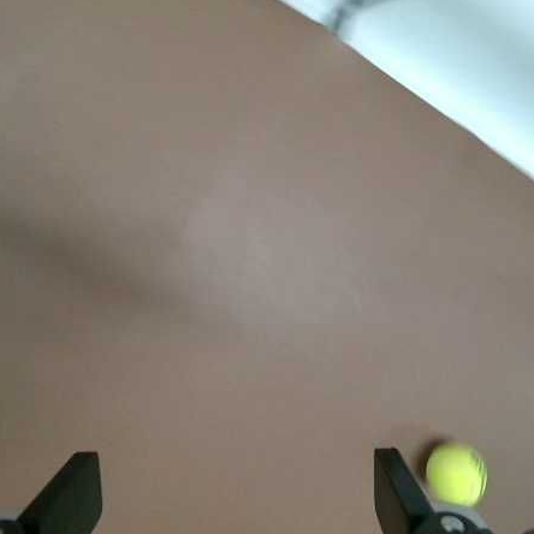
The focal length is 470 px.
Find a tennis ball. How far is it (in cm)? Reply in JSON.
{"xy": [456, 472], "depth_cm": 52.3}
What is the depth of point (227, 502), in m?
0.534
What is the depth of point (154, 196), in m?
0.482
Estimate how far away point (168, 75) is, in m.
0.471
